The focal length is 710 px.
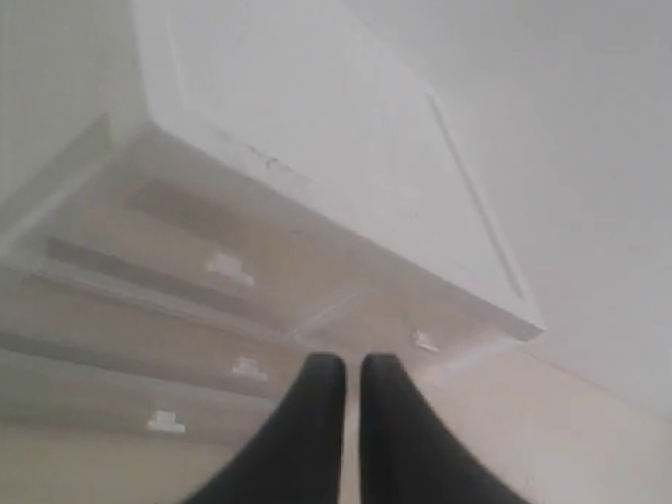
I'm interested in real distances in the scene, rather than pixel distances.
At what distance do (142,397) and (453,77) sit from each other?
15.76 inches

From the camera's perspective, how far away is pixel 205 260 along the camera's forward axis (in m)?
0.330

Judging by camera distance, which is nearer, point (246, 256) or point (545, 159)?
point (246, 256)

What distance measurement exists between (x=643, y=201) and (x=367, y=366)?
0.889 metres

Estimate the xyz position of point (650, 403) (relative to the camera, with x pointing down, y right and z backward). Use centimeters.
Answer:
(35.2, 73.5, -164.9)

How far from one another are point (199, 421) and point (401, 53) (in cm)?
34.8

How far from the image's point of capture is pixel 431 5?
585mm

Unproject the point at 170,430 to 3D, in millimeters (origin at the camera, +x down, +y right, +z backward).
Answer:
(118, -109, -483)

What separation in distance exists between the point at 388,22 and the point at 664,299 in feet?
2.684

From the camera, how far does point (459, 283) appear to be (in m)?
0.420

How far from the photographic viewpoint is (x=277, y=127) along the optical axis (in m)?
0.344

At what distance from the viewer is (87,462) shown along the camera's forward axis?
45.2cm

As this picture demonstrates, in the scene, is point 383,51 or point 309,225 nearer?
point 309,225

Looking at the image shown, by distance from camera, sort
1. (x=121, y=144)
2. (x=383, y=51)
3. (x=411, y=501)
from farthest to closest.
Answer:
(x=383, y=51), (x=121, y=144), (x=411, y=501)

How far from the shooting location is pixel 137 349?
0.384 metres

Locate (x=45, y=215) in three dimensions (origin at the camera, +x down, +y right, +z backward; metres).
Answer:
(-0.014, -0.111, -0.280)

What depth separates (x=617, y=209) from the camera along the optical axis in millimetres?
909

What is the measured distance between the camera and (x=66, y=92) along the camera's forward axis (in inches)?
11.50

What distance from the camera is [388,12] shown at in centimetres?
58.1

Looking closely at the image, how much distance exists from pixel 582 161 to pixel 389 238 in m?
0.514

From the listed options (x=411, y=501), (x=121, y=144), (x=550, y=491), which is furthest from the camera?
(x=550, y=491)

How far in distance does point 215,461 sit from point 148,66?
1.135 feet

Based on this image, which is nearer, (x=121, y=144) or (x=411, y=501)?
(x=411, y=501)
